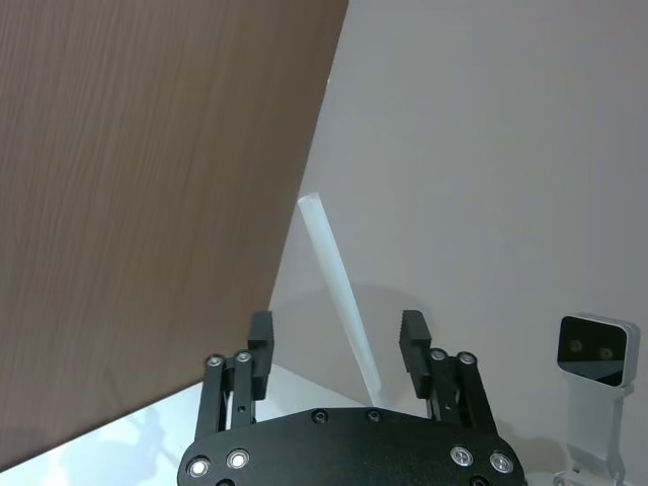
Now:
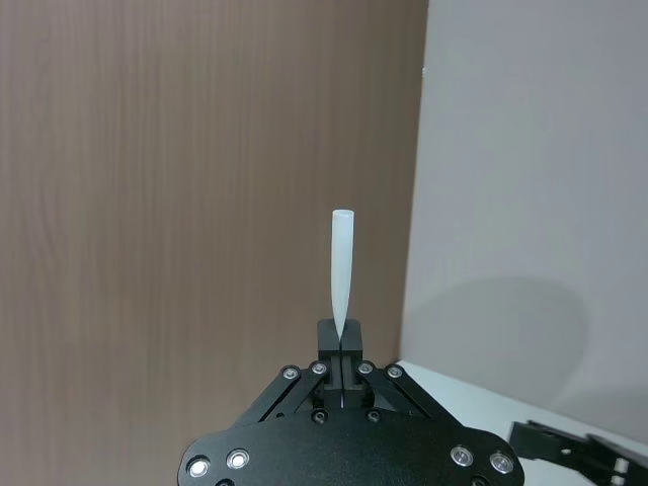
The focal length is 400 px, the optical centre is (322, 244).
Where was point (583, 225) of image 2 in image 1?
[445, 247]
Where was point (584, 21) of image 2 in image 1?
[475, 64]
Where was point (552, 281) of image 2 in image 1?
[411, 296]
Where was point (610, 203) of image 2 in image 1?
[469, 231]
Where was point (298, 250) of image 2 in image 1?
[160, 221]
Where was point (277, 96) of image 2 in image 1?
[165, 38]
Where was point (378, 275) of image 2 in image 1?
[247, 266]
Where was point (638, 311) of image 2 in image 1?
[475, 331]
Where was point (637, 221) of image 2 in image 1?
[487, 251]
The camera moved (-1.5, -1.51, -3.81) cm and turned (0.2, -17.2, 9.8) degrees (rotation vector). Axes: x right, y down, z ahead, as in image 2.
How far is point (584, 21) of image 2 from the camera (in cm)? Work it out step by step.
Match in image 1: (475, 64)
Lens distortion: small
With the camera's turn undone = (475, 64) rotated by (-0.2, 17.2, -9.8) degrees = (593, -4)
Disparity in y = -4 − 21 = -25 px
Pixels from centre = -4 − 244 = -248 px
Depth = (focal length × move down − pixels from centre × move ahead) ÷ disparity = (400 × (-1.51) − (-248) × (-3.81)) ÷ (-25) = (-604 − 944.88) ÷ (-25) = -1548.88 ÷ (-25) = 62.0 cm
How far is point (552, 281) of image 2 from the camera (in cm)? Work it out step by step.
Match in image 1: (411, 296)
Lens distortion: small
With the camera's turn undone = (411, 296) rotated by (-0.2, 17.2, -9.8) degrees = (559, 275)
Disparity in x = 559 − 552 = 7 px, too small to triangulate
Depth ≈ 68.7 cm
